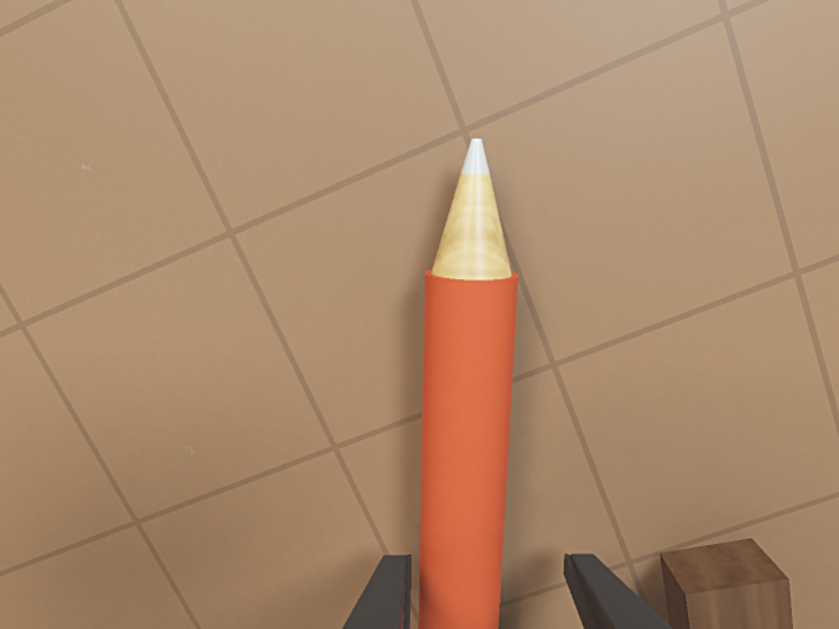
Question: from the fingertips, is the marker seen at 466,409 under 2 centimetres away
Format: JSON
Answer: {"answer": false}

Question: from the fingertips, is the point at 754,190 under 10 centimetres away
Format: JSON
Answer: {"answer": true}

Question: from the fingertips, is the point at 405,235 under 3 centimetres away
Format: JSON
Answer: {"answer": false}

